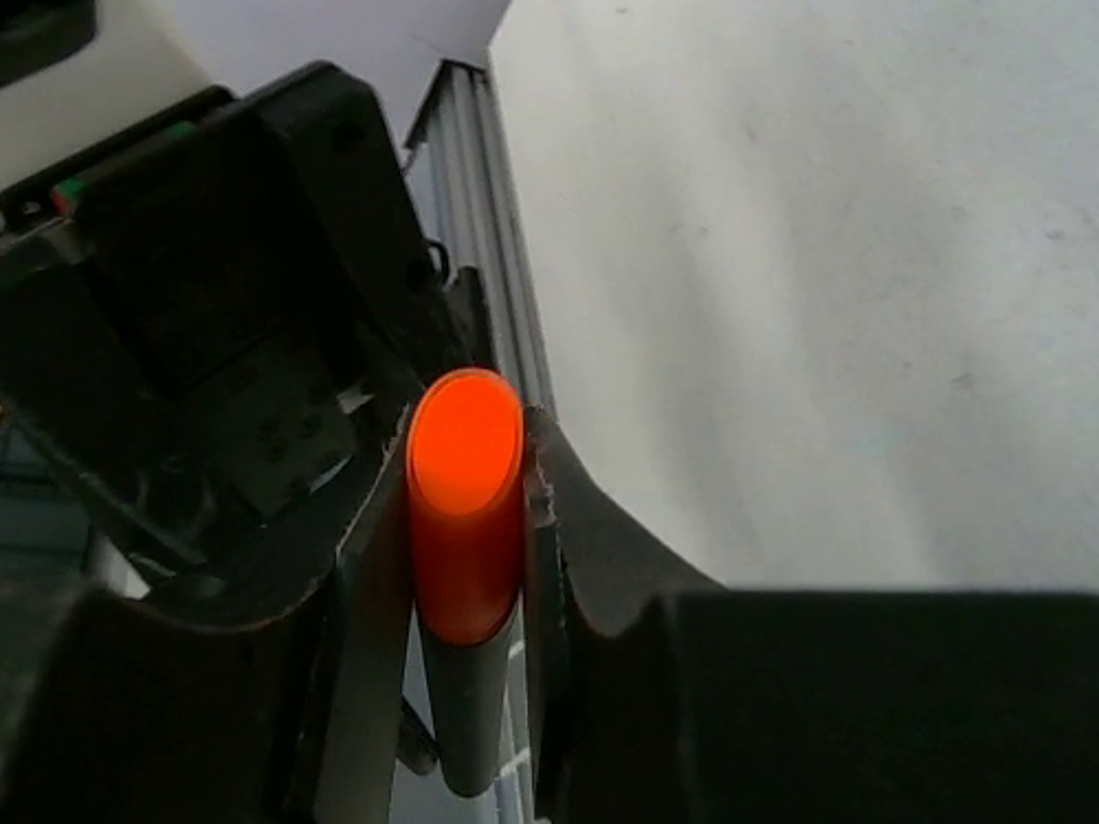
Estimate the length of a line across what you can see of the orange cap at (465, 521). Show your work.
Actual span ~ 4.0 cm
Edge pixels: (465, 370), (465, 644)
Apparent span = 644 - 370 = 274 px
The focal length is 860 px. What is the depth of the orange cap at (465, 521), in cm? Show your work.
Depth = focal length * actual span / apparent span = 860 * 4.0 / 274 = 12.6 cm
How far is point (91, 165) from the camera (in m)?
0.16
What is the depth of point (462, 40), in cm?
71.3
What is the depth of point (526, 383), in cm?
48.8
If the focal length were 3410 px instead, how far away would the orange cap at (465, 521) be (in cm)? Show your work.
Depth = focal length * actual span / apparent span = 3410 * 4.0 / 274 = 49.8 cm
